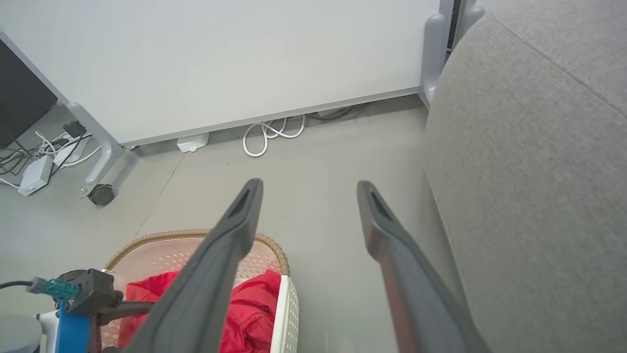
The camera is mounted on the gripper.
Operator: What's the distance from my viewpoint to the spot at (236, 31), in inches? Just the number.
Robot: 20
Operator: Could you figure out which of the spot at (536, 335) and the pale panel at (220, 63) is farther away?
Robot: pale panel at (220, 63)
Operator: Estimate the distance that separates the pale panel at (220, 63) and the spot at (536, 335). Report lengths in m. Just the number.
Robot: 0.67
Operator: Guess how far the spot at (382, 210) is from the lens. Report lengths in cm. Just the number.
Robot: 9
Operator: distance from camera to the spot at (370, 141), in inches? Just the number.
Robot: 25
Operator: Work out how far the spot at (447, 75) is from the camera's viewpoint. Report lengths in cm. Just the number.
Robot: 29
